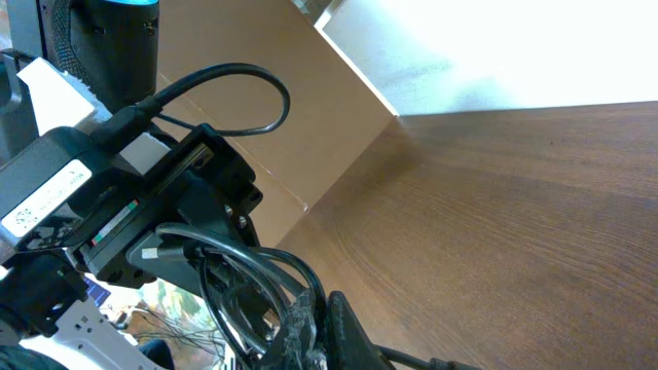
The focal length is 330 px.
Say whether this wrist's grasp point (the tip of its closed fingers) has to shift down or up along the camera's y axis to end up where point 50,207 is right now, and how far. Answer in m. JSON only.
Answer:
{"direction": "up", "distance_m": 0.027}

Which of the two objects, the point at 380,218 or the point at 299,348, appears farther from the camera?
the point at 380,218

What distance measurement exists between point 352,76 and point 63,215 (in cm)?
99.3

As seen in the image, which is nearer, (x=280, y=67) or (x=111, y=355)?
(x=111, y=355)

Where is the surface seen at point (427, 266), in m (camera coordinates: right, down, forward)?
(0.153, 0.124, 0.504)

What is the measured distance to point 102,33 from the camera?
17.8cm

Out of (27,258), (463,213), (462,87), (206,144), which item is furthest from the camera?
(462,87)

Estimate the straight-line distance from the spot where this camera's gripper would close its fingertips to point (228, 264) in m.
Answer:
0.086

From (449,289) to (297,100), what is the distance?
734mm

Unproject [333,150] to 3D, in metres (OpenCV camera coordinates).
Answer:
(0.023, -0.108, 1.057)

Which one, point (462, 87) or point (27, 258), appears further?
point (462, 87)

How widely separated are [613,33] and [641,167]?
161mm

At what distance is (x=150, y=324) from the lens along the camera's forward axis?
97.04 inches

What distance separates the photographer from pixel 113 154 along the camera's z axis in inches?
5.28

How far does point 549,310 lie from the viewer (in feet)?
1.086

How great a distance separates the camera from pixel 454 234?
0.507m

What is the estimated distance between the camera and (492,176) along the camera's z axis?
1.761 ft

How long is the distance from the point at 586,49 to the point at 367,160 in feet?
2.020

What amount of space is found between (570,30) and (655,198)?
23.4 centimetres

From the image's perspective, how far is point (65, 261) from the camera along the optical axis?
39.4 centimetres

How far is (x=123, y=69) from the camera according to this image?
0.193 m

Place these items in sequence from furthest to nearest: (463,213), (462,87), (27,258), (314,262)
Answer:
1. (314,262)
2. (462,87)
3. (463,213)
4. (27,258)

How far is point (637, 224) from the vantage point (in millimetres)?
327

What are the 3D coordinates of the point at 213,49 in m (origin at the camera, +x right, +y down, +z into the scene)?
(-0.318, -0.380, 0.935)

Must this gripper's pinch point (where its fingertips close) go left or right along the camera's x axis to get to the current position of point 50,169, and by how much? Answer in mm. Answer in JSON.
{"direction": "left", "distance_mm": 93}

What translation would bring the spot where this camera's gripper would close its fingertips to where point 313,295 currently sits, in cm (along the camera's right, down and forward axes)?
(-0.3, -0.6, -0.9)

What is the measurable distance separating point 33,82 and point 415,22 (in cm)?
65.0
